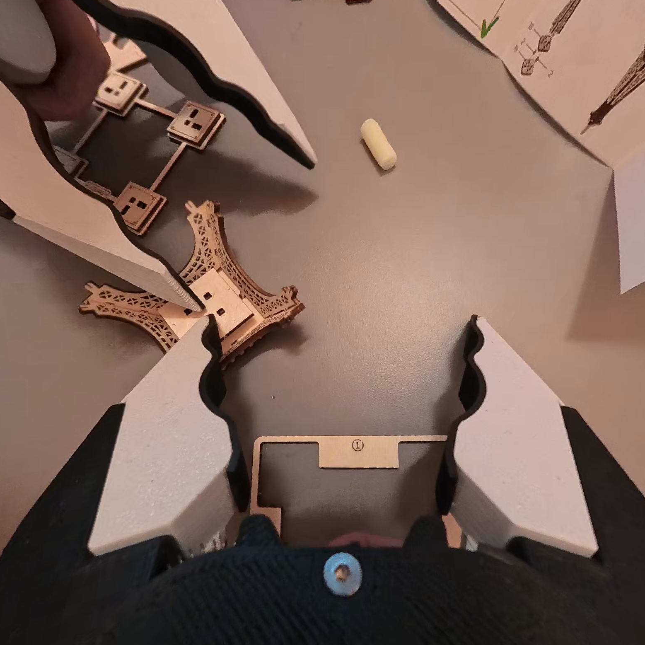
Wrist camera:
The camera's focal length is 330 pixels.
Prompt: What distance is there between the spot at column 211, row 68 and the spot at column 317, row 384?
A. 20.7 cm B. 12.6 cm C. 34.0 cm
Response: B

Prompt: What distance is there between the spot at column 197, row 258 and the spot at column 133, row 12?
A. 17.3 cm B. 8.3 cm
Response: B

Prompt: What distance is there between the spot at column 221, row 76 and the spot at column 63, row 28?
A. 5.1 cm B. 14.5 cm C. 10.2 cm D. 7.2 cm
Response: D

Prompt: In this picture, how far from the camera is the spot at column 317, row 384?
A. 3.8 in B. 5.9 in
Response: B

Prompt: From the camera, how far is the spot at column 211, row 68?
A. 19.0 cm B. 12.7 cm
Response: B

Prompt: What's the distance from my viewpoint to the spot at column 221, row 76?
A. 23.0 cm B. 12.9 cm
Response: B

